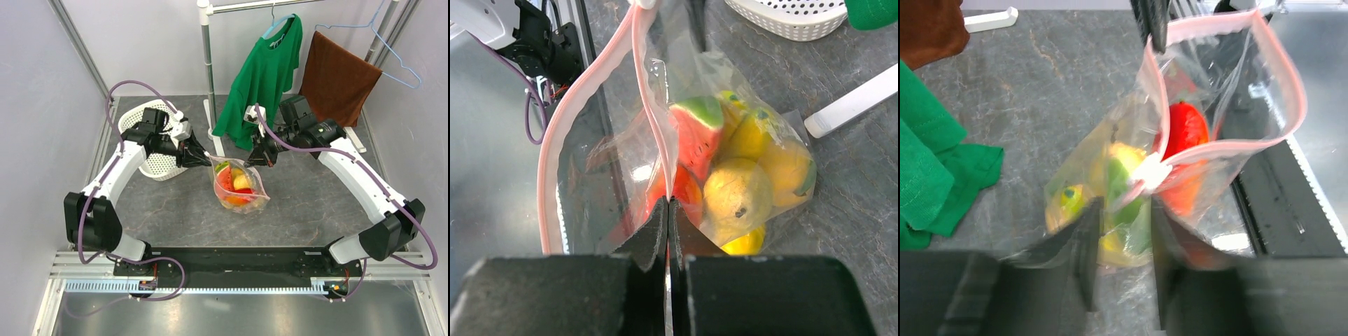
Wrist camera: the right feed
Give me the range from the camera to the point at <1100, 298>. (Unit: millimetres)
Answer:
336 millimetres
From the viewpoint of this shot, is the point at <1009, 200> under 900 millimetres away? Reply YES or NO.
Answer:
YES
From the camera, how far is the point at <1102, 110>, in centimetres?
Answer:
49.8 centimetres
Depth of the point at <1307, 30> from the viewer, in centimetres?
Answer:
69.1 centimetres
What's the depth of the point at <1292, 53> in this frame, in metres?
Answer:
0.635 metres
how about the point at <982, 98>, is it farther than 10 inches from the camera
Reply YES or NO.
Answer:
YES
